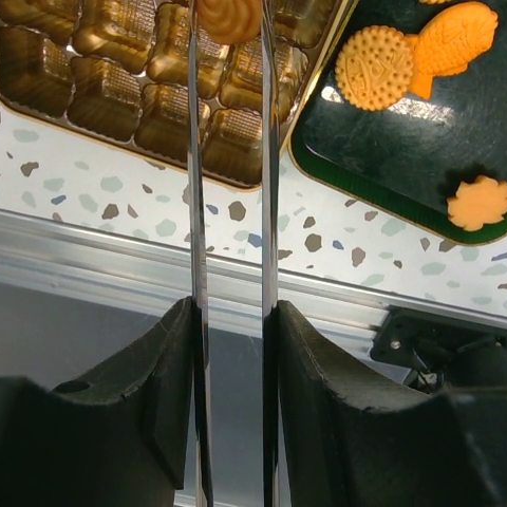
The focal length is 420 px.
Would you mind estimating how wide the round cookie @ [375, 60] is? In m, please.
About 0.045 m
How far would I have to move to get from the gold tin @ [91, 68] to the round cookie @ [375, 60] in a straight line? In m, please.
About 0.174 m
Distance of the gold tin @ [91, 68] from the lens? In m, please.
About 0.258 m
